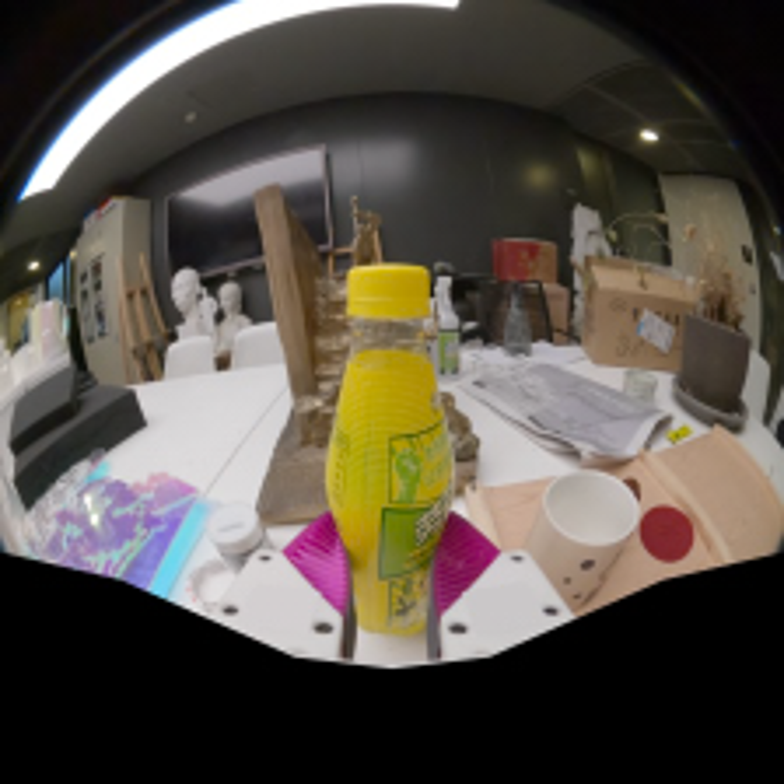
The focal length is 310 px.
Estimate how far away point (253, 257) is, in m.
2.000
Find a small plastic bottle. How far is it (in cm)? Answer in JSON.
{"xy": [516, 330], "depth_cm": 77.6}
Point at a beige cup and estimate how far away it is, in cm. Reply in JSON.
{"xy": [582, 523], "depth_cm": 21.5}
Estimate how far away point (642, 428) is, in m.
0.353
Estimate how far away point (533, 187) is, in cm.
195.7
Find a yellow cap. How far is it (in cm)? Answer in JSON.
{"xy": [376, 288], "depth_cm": 9.4}
